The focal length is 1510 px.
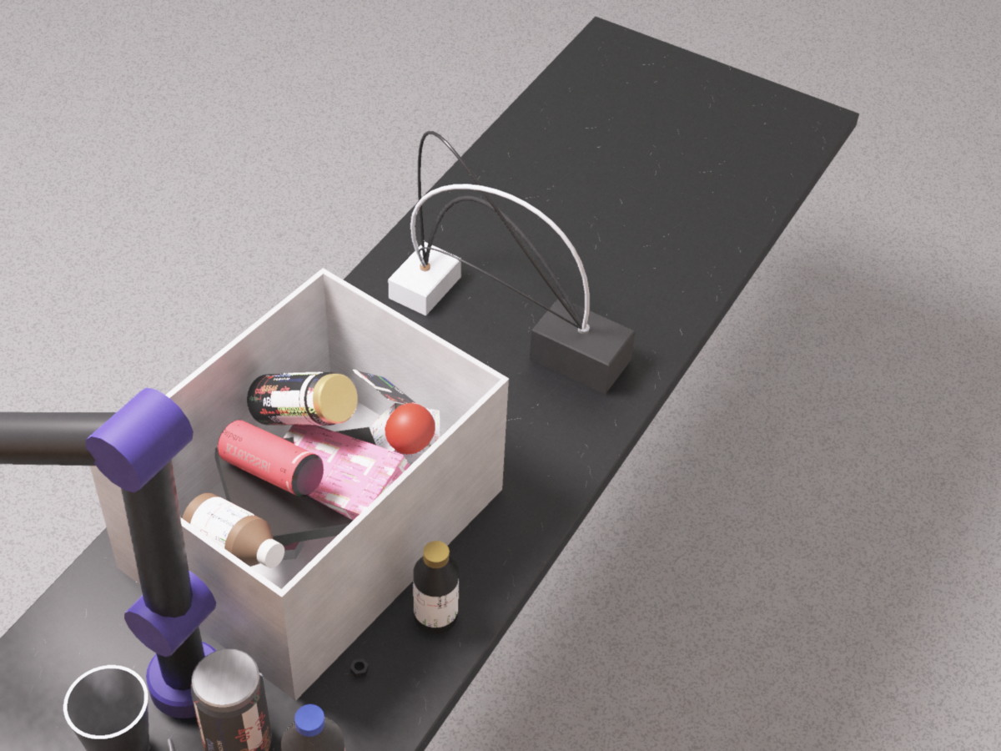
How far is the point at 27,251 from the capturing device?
349.7cm

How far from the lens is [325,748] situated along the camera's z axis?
1576mm

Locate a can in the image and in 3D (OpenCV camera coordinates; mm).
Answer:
(270,458), at (-270, 97, 1775)

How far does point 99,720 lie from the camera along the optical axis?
1713 mm

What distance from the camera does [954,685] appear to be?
2.819 meters

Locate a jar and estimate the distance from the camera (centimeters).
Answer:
[302, 399], 181.7 centimeters

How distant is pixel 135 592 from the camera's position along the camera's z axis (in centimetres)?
186.6

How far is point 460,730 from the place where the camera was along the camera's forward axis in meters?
2.721

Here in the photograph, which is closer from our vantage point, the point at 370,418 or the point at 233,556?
the point at 233,556

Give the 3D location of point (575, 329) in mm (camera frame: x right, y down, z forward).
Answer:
(104, -64, 2103)

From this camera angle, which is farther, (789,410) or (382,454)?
(789,410)

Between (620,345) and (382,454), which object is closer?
(382,454)

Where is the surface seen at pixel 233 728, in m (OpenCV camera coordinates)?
(-0.289, 0.383, 1.638)

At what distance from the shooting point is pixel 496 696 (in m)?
2.770

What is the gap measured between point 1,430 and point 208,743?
1.470ft

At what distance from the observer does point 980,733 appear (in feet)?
9.038

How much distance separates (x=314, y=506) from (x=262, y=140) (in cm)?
213.2

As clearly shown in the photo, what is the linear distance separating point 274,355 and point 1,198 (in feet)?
6.389

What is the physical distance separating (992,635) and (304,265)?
1.695m
